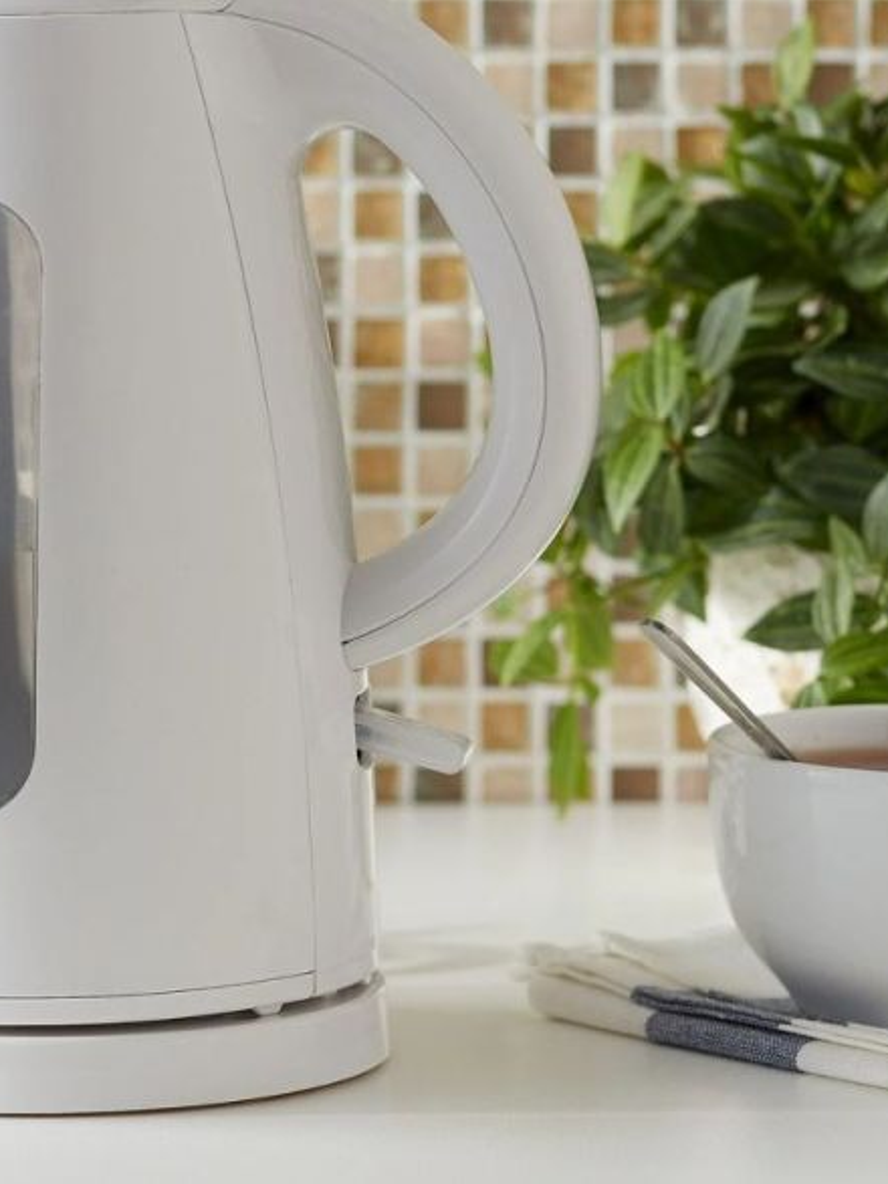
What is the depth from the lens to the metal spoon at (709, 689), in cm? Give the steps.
Edges: (645, 619), (788, 761)
Physical span across the line of sight ≈ 4.4 cm
Apparent span = √((788 - 645)² + (761 - 619)²) = 202 px
Focal length ≈ 5110 px
Distance from the camera = focal length × physical span / apparent span = 5110 × 4.4 / 202 = 111.3 cm
